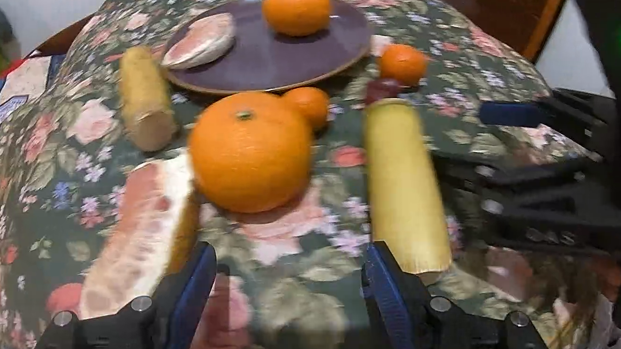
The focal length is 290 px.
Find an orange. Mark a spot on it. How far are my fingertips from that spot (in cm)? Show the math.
Where the fingertips would meet: pixel (292, 248), depth ≈ 13.1 cm
Orange: pixel (248, 144), depth ≈ 13.1 cm
Ahead = object depth - fingertip depth = 13.1 - 13.1 = 0.0 cm
Right of the fingertips ≈ -2.0 cm
Down from the fingertips ≈ -4.8 cm
Total distance = √(ahead² + right² + down²) = √(0.0² + (-2.0)² + (-4.8)²) = 5.2 cm
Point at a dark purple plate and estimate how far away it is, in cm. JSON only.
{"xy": [264, 59], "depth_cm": 23.8}
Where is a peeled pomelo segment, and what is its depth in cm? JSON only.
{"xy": [209, 38], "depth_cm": 22.6}
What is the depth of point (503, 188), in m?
0.104
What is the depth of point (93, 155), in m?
0.180
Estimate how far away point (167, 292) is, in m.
0.080
